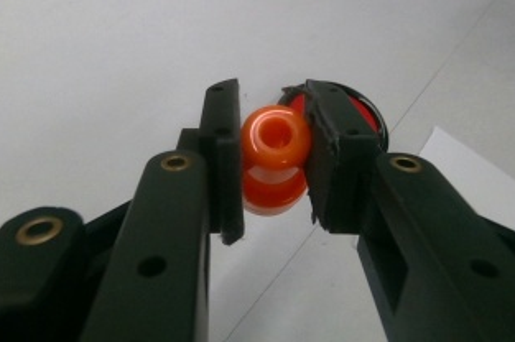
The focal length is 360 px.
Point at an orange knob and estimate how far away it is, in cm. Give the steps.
Location: (277, 140)
Edges: (276, 106), (276, 212)
Span in pixels = 212 − 106 = 106 px
Real span ≈ 3.3 cm
Distance from the camera = focal length × real span / span in pixels = 360 × 3.3 / 106 = 11.2 cm
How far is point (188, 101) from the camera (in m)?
0.221
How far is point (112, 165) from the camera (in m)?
0.190
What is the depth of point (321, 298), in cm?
16.7
